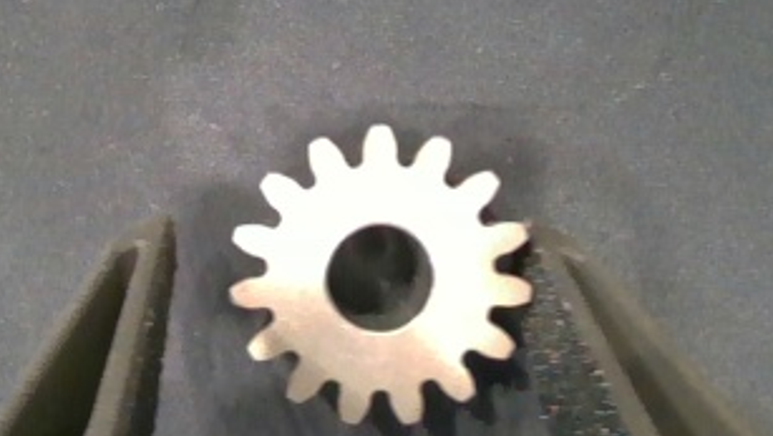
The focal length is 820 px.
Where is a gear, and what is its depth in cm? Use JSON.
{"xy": [383, 288], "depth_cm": 13.8}
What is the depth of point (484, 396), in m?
0.14
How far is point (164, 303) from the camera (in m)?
0.11
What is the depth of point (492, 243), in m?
0.11
